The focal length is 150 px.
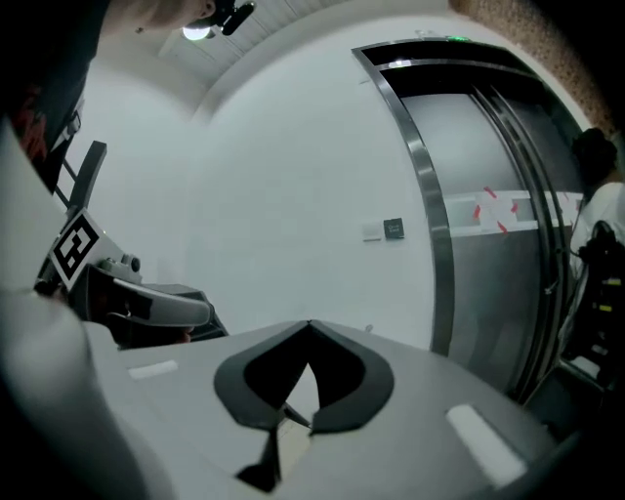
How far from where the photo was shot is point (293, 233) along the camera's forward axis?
2.885 feet

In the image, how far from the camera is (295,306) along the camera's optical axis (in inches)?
32.92

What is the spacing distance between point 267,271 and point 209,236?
0.922 metres

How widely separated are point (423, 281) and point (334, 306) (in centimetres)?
44.2

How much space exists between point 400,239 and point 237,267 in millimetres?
1127

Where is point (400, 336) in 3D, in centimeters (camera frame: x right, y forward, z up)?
(40.9, 57.0, -41.2)

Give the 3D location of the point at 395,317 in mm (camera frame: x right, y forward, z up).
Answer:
(382, 592, -322)

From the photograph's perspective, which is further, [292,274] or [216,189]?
[216,189]

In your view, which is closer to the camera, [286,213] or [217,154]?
[286,213]

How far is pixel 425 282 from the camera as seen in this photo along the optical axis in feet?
1.809

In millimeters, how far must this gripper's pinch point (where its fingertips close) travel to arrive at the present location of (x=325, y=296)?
686

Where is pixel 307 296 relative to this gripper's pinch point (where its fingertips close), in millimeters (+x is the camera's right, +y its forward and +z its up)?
(-27, 700, -218)

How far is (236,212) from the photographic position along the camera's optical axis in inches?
45.35

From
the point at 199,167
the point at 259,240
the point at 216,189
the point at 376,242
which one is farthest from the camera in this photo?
the point at 199,167

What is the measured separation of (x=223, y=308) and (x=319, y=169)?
4.540 ft

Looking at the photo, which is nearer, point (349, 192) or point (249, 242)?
point (349, 192)

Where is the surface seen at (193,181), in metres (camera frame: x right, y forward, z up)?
(-1.820, 1.775, 1.025)

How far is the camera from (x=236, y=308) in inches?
42.50

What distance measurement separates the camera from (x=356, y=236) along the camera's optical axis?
71.1 centimetres

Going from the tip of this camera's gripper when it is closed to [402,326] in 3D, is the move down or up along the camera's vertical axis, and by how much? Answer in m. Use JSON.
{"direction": "down", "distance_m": 0.309}

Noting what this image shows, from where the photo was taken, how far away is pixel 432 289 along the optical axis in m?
0.533

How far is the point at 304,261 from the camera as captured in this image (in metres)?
0.833

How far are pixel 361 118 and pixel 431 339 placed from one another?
128.1cm

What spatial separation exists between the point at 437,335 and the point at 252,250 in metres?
1.188

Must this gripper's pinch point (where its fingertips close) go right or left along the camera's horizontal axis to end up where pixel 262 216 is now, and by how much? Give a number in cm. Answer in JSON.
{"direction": "left", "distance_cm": 35.7}

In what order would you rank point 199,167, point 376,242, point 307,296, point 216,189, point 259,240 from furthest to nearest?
point 199,167, point 216,189, point 259,240, point 307,296, point 376,242

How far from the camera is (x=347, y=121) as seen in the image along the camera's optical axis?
2.538 ft
